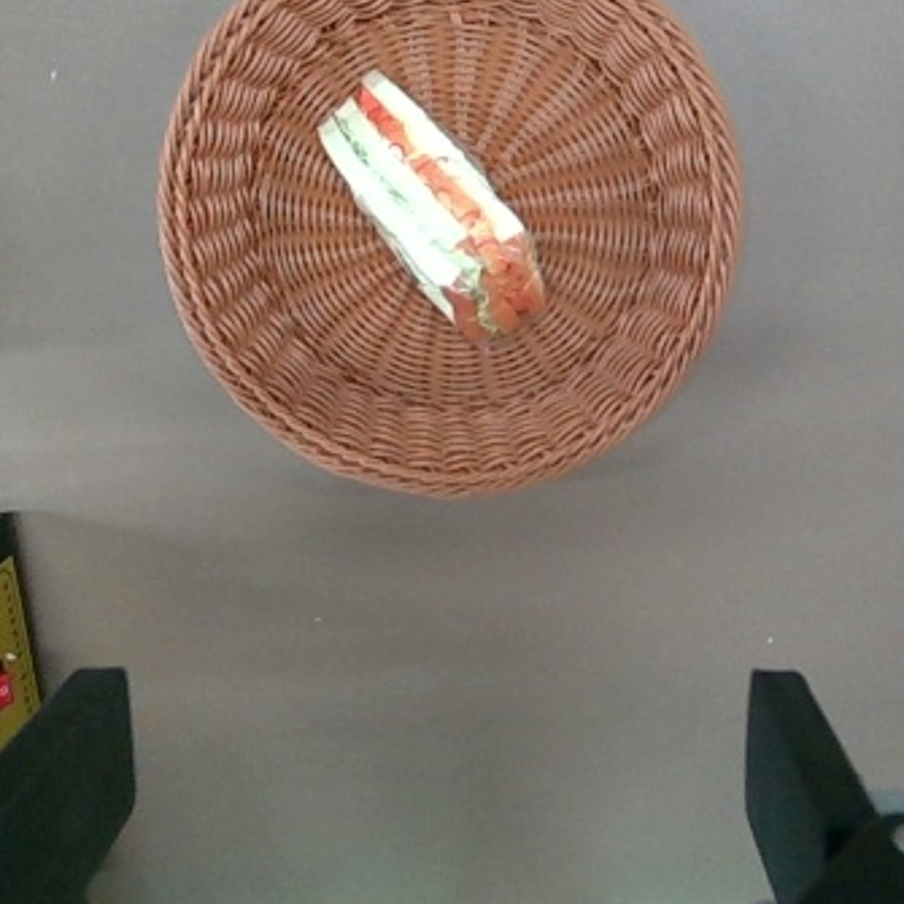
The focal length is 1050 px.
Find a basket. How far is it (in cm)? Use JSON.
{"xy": [260, 338], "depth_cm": 56.1}
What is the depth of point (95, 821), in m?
0.136
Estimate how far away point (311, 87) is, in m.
0.555
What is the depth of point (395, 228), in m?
0.482
